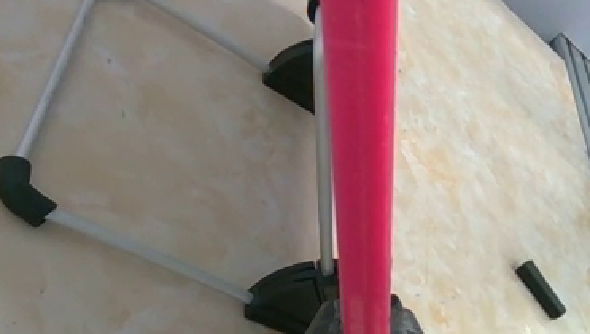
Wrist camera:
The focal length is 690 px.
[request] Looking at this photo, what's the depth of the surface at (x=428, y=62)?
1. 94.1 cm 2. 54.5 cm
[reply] 2
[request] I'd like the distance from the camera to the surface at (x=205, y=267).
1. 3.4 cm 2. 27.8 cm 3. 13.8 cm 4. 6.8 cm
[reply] 2
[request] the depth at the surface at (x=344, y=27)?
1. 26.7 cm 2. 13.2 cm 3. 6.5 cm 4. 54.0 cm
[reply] 3
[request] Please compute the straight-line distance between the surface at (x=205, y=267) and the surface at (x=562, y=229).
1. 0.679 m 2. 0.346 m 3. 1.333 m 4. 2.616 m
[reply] 2
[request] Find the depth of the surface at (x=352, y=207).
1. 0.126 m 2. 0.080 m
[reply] 2
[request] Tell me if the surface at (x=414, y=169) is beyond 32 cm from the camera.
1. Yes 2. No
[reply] 1
